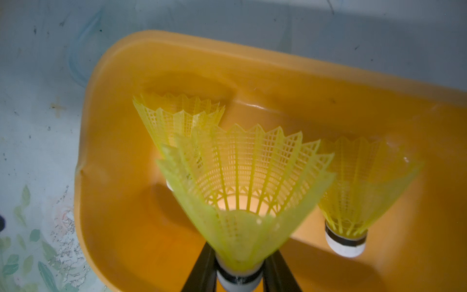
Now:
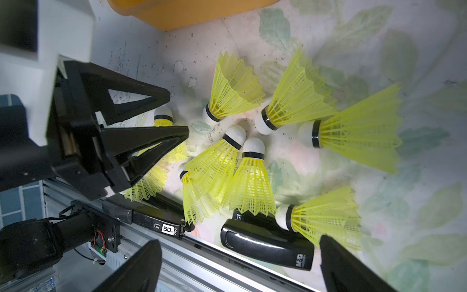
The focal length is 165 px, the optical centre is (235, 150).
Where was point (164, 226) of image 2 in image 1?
out of view
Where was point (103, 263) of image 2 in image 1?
out of view
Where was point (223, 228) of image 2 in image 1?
out of view
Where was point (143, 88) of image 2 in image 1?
moved
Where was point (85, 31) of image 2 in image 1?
moved
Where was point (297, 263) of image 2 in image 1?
out of view
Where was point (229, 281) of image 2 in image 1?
out of view
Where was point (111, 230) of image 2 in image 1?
out of view
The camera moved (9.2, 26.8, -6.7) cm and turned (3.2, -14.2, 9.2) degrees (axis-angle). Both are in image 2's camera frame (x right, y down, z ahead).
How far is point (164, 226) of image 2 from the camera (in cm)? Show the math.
In image 1: out of view, so can't triangulate
Depth by eye ≈ 24.7 cm
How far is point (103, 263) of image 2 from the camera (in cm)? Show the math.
In image 1: out of view, so can't triangulate
Depth by eye ≈ 41.4 cm
